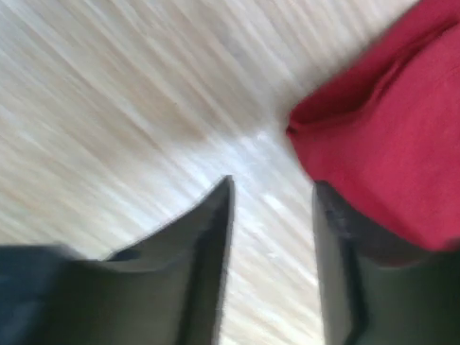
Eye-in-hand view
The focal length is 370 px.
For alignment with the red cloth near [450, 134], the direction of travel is right.
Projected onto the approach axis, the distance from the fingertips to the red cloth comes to 5.8 cm.
